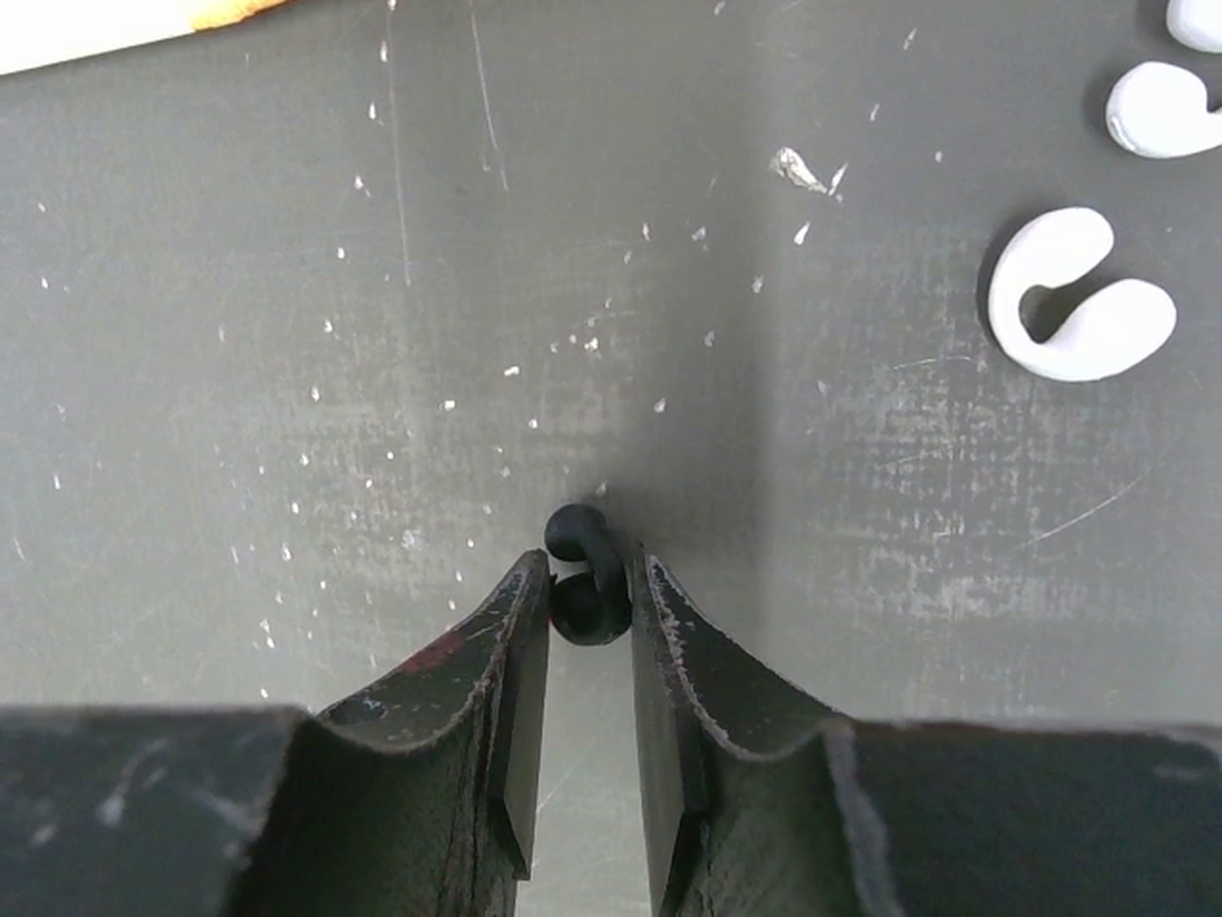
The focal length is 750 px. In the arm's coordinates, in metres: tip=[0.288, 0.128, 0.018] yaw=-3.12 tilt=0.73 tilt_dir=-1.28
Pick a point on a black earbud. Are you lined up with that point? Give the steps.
Black earbud: at (587, 581)
Where the gripper would land if lowered vertically: (592, 566)
Error right in the picture ~ -0.001 m
Error up in the picture ~ -0.003 m
Picture right, in the arm's axes = (cos(yaw), sin(yaw)) = (cos(-3.12), sin(-3.12)) = (-1.000, -0.022)
Picture up, in the arm's axes = (-sin(yaw), cos(yaw)) = (0.022, -1.000)
Move = error right * picture right + error up * picture up = -0.001 * (-1.000, -0.022) + (-0.003) * (0.022, -1.000) = (0.001, 0.003) m
Target = tip + move = (0.288, 0.128) + (0.001, 0.003) = (0.289, 0.131) m
Distance to move = sqrt(0.001**2 + 0.003**2) = 0.003 m
Lined up (within 0.02 m)? 0.003 < 0.02, so yes
